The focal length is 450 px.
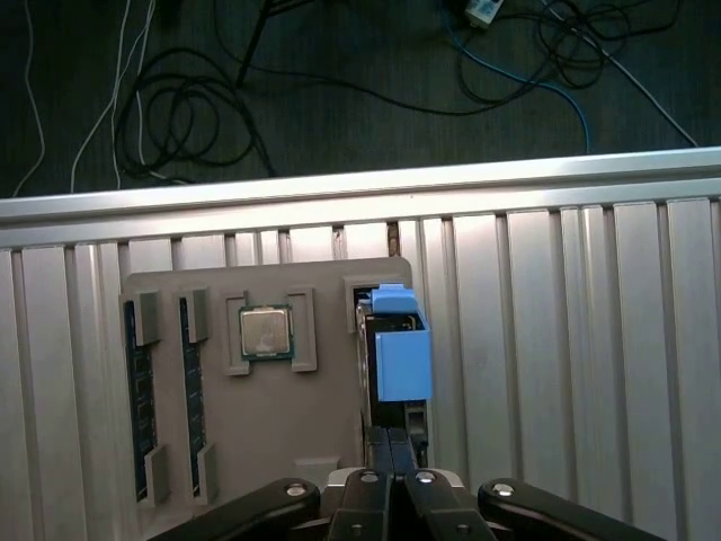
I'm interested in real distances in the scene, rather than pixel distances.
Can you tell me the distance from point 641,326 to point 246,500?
0.33 m

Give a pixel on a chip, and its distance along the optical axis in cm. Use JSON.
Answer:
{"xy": [265, 334], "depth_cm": 30.7}

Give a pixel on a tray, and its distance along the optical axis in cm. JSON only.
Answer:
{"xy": [326, 417], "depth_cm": 32.0}

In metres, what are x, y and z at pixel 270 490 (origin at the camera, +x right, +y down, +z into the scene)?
(-0.021, 0.050, 0.103)

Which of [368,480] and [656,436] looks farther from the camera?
[656,436]

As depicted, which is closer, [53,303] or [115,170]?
[53,303]

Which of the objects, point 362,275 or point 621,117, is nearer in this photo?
point 362,275

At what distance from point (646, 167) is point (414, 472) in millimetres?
313

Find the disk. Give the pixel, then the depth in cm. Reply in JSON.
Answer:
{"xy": [401, 358], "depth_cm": 16.7}

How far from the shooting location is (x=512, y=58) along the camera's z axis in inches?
45.04

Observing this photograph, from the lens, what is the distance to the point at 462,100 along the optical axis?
3.755 feet

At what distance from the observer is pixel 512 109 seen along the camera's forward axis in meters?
1.14

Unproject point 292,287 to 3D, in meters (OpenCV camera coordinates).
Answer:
(-0.048, 0.008, 0.315)

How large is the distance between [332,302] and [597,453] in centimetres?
22.6

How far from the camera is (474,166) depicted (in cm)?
32.5

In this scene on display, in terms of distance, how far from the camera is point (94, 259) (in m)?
0.33

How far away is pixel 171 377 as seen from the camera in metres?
0.32

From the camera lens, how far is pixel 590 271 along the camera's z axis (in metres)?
0.33

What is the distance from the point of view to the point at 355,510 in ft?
0.30

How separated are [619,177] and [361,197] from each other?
0.19 metres
